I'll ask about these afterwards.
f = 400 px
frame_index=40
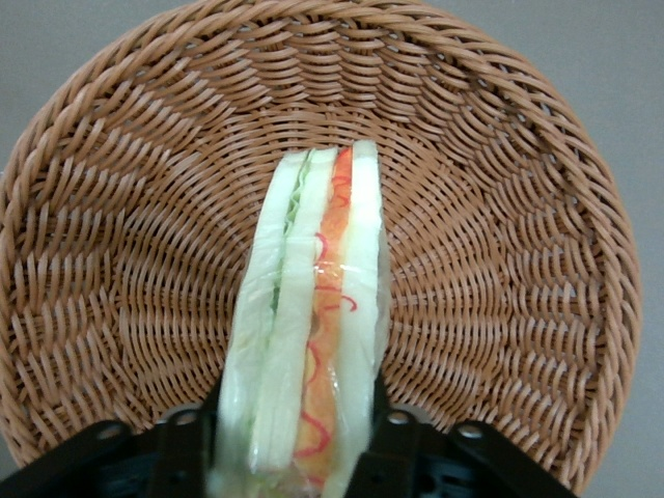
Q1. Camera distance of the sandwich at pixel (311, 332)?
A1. 12.3cm

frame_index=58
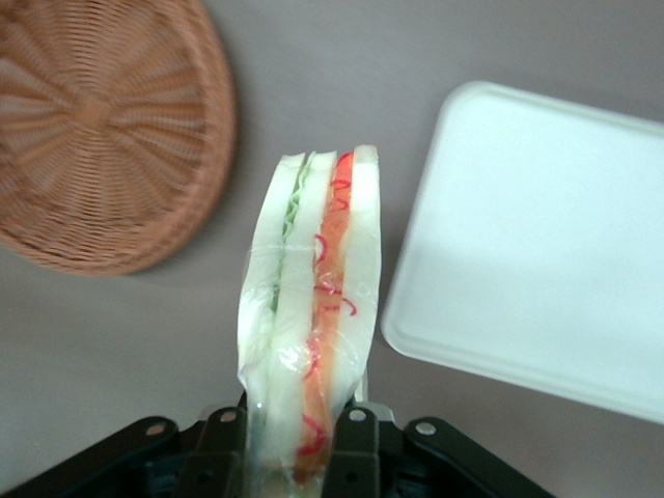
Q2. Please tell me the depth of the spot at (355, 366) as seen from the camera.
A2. 12.4cm

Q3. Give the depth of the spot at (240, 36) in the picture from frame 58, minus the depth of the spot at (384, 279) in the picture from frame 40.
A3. 20.0cm

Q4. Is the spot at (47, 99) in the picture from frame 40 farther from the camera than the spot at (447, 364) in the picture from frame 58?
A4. Nope

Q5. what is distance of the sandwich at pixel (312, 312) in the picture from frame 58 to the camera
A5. 12.8cm

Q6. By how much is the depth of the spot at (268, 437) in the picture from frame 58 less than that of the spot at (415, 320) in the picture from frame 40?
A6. 10.2cm

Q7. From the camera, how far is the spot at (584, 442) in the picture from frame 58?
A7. 42.7cm

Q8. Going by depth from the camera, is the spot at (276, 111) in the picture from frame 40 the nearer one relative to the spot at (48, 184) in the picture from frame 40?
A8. Nope

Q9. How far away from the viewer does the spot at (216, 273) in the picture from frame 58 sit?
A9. 42.1cm

